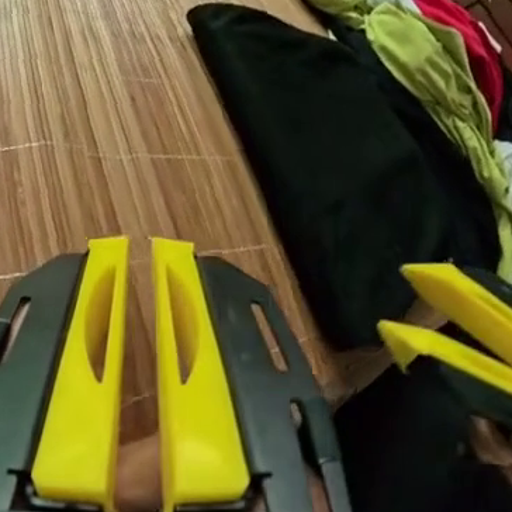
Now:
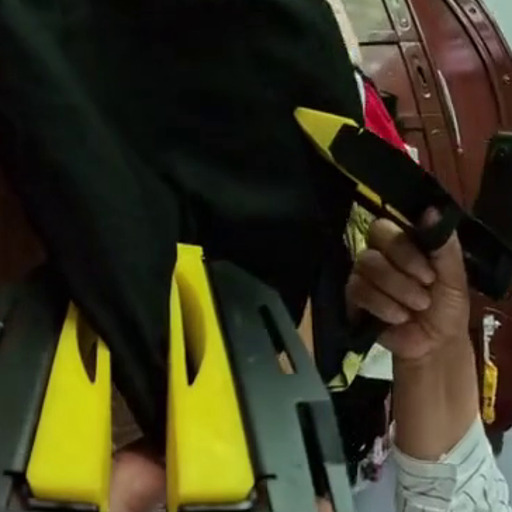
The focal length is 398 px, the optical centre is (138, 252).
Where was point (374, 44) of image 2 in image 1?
out of view
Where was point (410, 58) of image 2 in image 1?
out of view
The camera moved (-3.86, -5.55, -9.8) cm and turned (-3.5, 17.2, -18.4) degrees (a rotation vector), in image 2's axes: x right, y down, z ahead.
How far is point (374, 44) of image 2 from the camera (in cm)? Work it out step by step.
Match in image 1: out of view, so can't triangulate
Estimated depth ~ 122.7 cm
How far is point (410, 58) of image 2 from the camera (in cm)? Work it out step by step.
Match in image 1: out of view, so can't triangulate
Estimated depth ~ 117.5 cm
